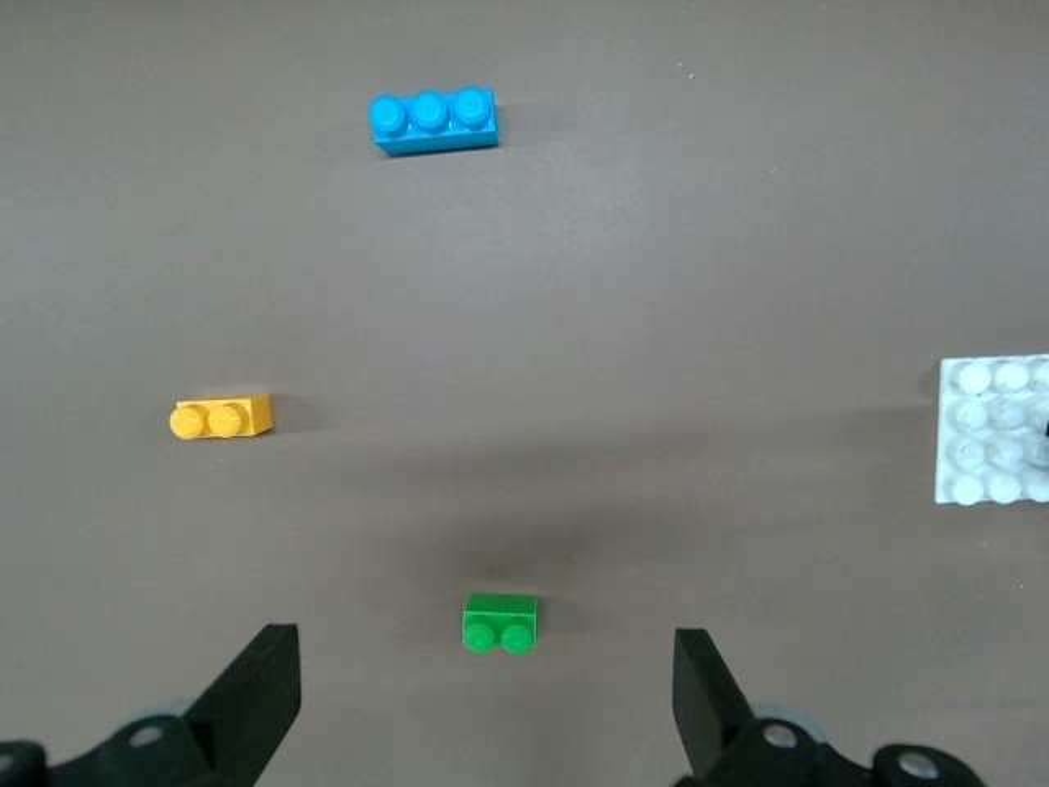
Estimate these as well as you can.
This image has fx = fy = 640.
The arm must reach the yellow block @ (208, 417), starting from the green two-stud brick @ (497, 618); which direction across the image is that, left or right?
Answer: left
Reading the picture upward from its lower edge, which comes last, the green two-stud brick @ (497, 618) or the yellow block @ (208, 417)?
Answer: the yellow block
